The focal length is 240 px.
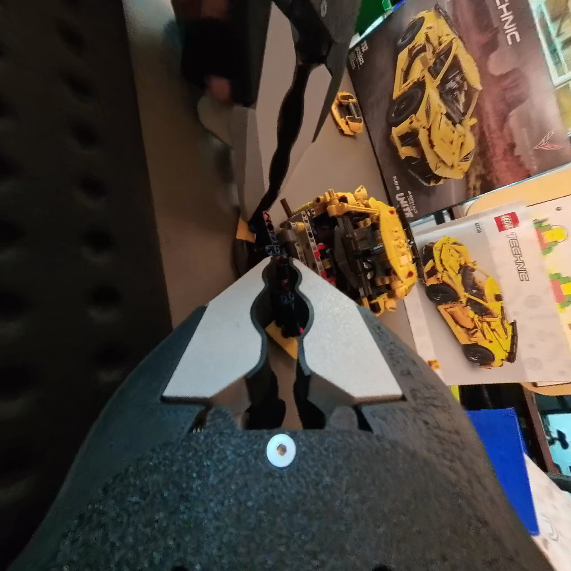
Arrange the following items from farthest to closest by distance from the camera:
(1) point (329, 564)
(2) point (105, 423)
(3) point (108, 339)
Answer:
(3) point (108, 339), (2) point (105, 423), (1) point (329, 564)

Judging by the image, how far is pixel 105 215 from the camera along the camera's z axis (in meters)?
0.094

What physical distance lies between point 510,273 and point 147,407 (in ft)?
1.601

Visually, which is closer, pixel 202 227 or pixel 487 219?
pixel 202 227

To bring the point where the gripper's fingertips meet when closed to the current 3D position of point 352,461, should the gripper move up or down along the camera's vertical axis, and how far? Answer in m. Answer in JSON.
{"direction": "down", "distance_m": 0.050}

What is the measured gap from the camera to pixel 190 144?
158 mm

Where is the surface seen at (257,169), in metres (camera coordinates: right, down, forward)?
(-0.017, -0.068, 0.142)

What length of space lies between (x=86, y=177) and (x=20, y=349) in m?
0.064

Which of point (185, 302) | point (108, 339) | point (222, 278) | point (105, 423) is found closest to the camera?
point (105, 423)

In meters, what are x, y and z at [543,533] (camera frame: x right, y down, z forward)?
(0.366, 0.351, 0.339)

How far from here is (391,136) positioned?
49.5cm

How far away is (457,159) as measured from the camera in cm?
44.7

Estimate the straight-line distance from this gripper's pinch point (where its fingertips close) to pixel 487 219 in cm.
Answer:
40.0

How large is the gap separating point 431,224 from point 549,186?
0.194 meters

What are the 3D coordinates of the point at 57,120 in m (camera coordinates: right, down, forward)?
(-0.085, -0.061, 0.089)

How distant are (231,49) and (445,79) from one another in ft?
1.686

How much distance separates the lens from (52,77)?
0.297ft

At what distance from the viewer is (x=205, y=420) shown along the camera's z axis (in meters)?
0.061

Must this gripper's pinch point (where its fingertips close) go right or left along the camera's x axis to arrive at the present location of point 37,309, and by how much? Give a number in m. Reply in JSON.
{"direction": "left", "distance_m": 0.075}

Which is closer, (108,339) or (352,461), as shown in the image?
(352,461)

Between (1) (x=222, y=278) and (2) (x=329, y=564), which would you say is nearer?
(2) (x=329, y=564)

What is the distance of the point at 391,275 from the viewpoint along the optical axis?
0.236m

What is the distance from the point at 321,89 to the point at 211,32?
0.070 meters

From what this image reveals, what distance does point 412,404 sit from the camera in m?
0.062

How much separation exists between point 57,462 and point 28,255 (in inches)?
2.46

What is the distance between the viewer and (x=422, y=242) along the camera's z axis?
0.421m

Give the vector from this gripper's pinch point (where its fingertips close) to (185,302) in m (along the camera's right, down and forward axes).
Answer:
(-0.053, 0.025, -0.022)
